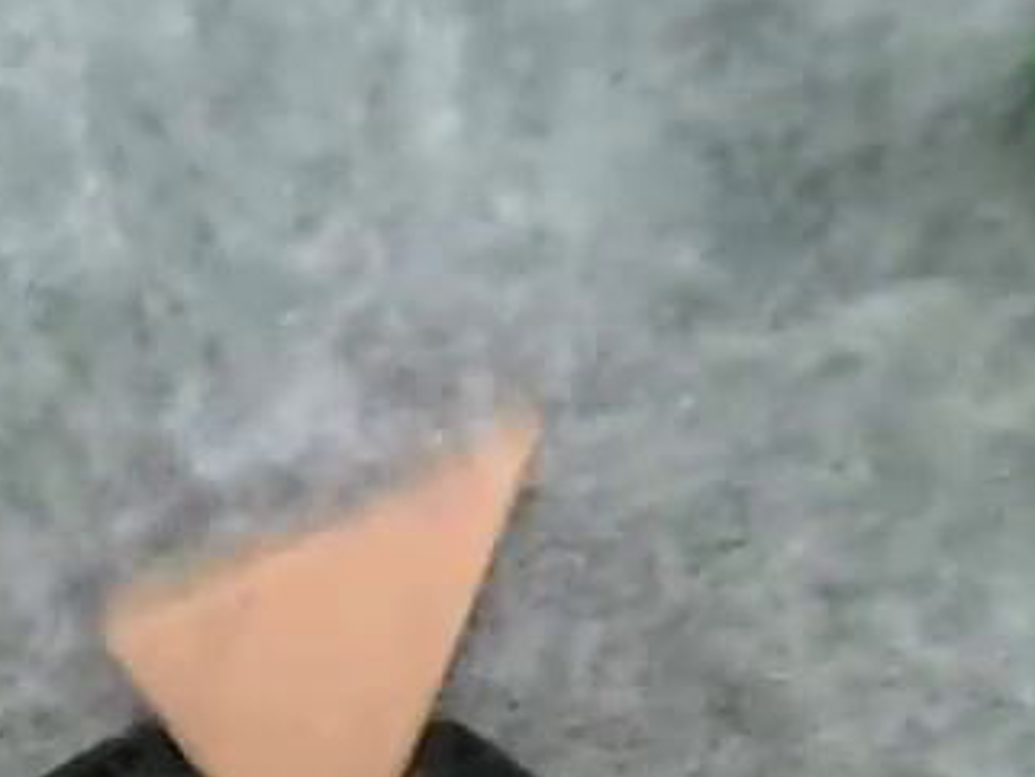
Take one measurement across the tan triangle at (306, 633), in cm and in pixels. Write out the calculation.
True span ≈ 2.1 cm
Endpoints: (180, 583), (438, 685)
Span in pixels = √((438 − 180)² + (685 − 583)²) = 277 px
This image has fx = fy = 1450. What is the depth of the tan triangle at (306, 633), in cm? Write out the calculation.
Distance from the camera = focal length × true span ÷ span in pixels = 1450 × 2.1 ÷ 277 = 11.0 cm
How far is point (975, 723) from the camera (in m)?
0.123
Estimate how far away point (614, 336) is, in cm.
10.8
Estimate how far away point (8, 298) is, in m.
0.105
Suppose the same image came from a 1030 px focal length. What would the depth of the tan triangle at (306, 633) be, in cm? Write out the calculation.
Distance from the camera = focal length × true span ÷ span in pixels = 1030 × 2.1 ÷ 277 = 7.8 cm
